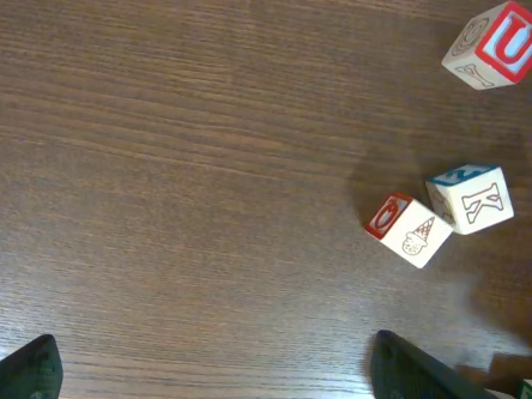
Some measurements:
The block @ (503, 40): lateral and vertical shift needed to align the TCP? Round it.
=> right: 15 centimeters / up: 7 centimeters
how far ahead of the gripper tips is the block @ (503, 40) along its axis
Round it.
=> 15 centimeters
